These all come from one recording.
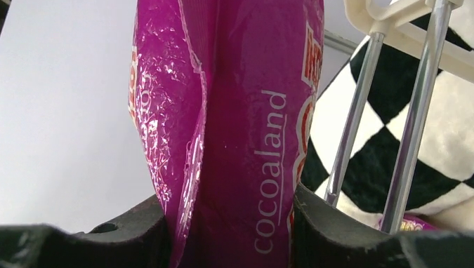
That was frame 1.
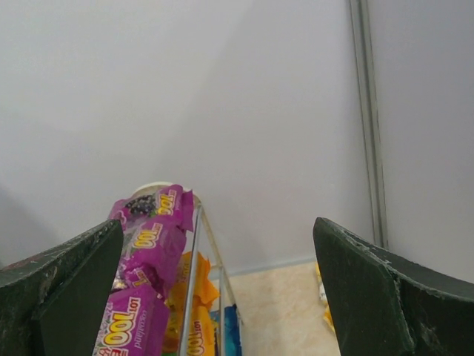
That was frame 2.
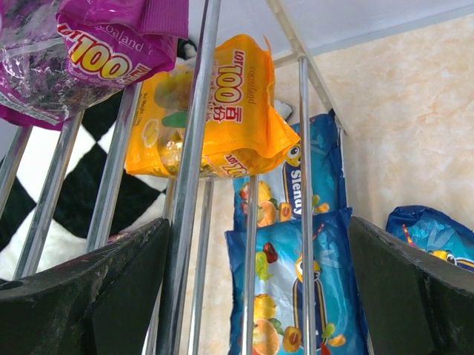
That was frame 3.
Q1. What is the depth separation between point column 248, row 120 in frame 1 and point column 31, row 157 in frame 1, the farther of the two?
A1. 26.6 inches

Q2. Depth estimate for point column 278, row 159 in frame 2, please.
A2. 34.5 inches

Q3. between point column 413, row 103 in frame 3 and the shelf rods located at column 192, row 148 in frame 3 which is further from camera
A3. point column 413, row 103 in frame 3

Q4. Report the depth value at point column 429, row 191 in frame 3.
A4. 16.0 inches

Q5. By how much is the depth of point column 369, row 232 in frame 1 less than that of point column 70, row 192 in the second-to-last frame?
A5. 33.6 inches

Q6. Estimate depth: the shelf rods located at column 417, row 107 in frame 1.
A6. 5.9 inches

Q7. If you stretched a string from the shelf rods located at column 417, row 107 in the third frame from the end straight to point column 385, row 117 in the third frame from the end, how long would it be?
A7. 13.2 inches

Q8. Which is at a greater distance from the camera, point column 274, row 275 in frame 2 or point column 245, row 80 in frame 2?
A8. point column 274, row 275 in frame 2

